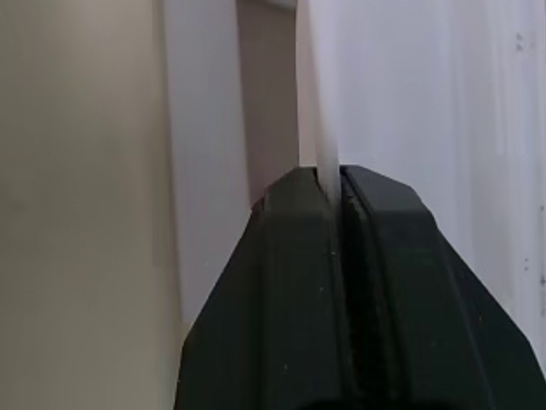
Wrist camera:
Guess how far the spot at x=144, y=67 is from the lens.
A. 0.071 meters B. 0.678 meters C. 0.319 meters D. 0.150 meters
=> D
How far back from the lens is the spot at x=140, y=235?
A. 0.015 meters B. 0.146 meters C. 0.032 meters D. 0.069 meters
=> B
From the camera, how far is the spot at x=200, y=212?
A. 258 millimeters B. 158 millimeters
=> B
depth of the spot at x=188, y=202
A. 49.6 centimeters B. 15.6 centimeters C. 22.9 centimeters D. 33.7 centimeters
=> B
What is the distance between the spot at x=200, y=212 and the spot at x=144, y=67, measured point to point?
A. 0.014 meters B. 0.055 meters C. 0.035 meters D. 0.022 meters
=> C
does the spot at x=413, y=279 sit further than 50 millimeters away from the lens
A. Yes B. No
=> A
